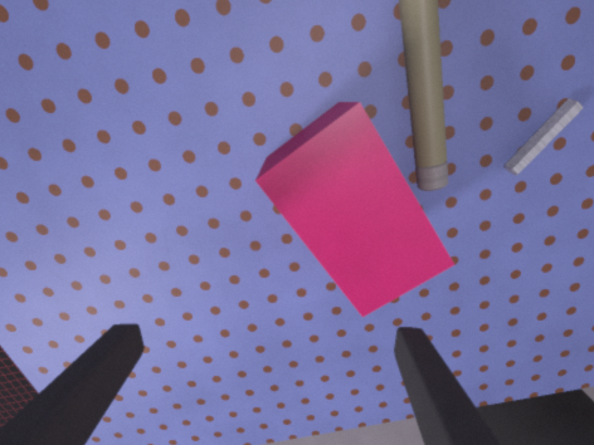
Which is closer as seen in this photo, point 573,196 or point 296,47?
point 296,47

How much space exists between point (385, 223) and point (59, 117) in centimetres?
14.0

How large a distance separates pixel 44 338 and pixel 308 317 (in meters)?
0.150

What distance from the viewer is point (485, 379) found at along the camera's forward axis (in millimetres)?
194

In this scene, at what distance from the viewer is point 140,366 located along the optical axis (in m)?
0.186

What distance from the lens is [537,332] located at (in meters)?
0.181

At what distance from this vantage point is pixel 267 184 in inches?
4.02

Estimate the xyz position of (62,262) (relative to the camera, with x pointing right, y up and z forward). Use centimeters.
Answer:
(-11.9, -2.1, 16.2)

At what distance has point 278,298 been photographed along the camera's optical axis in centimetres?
17.1

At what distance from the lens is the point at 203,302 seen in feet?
0.561

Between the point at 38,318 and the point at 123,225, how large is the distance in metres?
0.080

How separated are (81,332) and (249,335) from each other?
0.310 feet

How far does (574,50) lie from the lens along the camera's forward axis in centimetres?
13.3

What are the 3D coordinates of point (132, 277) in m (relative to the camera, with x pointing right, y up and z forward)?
(-0.086, -0.029, 0.165)

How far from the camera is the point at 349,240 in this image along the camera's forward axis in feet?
0.358
